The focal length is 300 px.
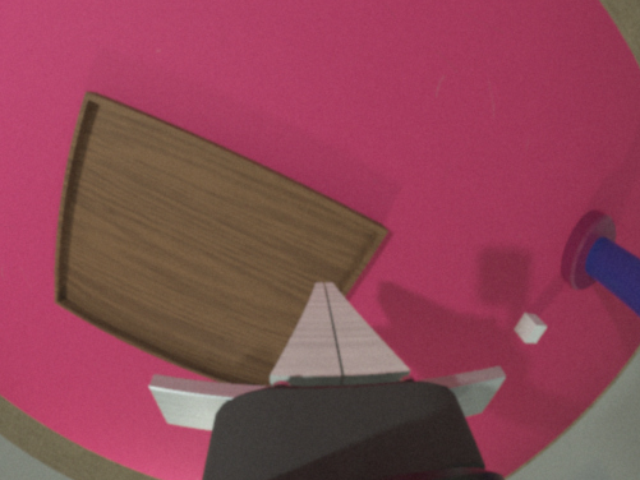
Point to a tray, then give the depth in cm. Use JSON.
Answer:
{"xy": [194, 244], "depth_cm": 19.9}

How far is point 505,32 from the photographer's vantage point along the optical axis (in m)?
0.16

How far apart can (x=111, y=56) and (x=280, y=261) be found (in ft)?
0.62

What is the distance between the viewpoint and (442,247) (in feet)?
0.73

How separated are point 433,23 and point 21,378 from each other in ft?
2.15

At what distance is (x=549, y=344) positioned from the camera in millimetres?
308

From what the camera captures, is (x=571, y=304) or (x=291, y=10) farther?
(x=571, y=304)

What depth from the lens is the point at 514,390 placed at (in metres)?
0.34

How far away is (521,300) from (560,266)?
6.0cm

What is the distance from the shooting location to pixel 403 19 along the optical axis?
0.15 m

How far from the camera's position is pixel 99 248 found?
0.628 feet

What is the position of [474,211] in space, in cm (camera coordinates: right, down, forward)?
(12.2, -2.1, 21.4)

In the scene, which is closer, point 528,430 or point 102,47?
point 102,47

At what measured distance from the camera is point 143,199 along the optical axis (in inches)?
7.15

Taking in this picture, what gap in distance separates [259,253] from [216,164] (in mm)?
68

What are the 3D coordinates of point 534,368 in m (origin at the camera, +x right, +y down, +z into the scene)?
(0.307, 0.182, 0.326)

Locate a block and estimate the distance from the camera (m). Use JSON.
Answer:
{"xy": [530, 328], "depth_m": 0.257}

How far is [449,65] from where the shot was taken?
0.17m

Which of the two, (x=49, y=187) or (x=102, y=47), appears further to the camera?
(x=49, y=187)
